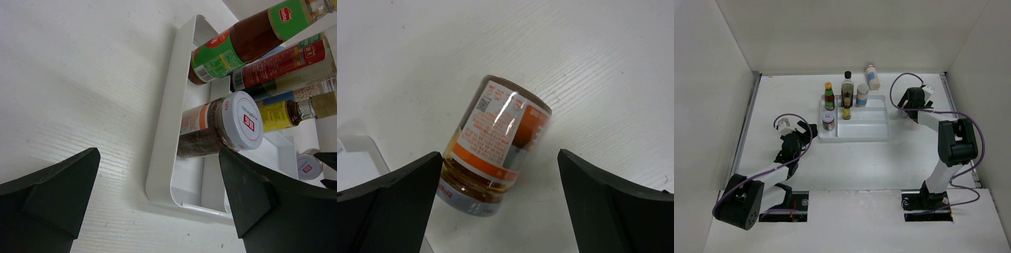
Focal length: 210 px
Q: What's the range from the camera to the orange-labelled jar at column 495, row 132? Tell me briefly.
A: Looking through the camera, the orange-labelled jar at column 495, row 132 is about 14 cm away.
